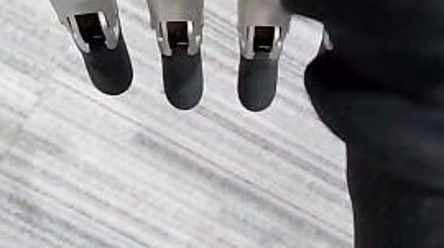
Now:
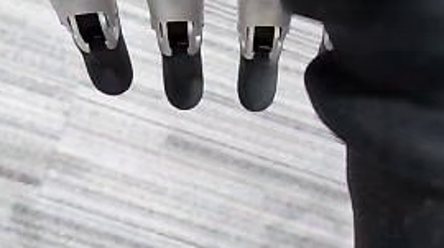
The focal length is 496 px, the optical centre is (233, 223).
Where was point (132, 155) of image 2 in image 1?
[97, 146]
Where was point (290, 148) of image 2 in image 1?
[255, 166]
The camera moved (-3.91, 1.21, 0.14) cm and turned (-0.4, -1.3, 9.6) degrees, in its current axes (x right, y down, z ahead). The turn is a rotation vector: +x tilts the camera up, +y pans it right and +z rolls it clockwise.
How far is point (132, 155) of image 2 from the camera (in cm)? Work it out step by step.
Match in image 1: (97, 146)
Lens distortion: small
With the camera's turn undone = (97, 146) rotated by (0.4, 1.3, -9.6) degrees = (98, 166)
Shift in x = 98 - 132 = -34 px
Pixels from centre = 98 - 233 = -135 px
Depth = (focal length * move right - pixels from centre * move ahead) / shift = (496 * (-3.91) - (-135) * 0.14) / (-34) = (-1939.36 - (-18.9)) / (-34) = -1920.46 / (-34) = 56.5 cm
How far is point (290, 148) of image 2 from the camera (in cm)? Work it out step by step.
Match in image 1: (255, 166)
Lens distortion: small
With the camera's turn undone = (255, 166) rotated by (0.4, 1.3, -9.6) degrees = (256, 159)
Shift in x = 256 - 290 = -34 px
Pixels from centre = 256 - 233 = 23 px
Depth = (focal length * move right - pixels from centre * move ahead) / shift = (496 * (-3.91) - 23 * 0.14) / (-34) = (-1939.36 - 3.22) / (-34) = -1942.58 / (-34) = 57.1 cm
